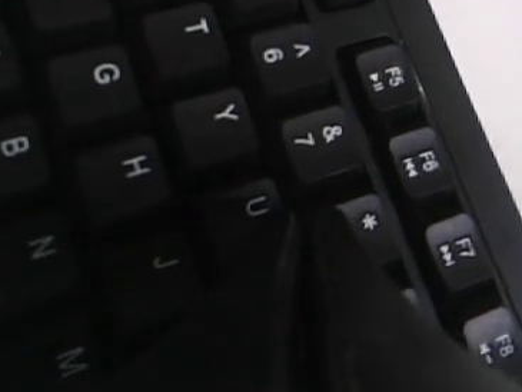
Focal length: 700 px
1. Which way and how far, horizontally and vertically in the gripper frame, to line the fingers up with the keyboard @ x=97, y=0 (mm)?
Left by 39 millimetres, up by 44 millimetres.
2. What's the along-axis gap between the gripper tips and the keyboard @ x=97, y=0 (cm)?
3.5 centimetres.
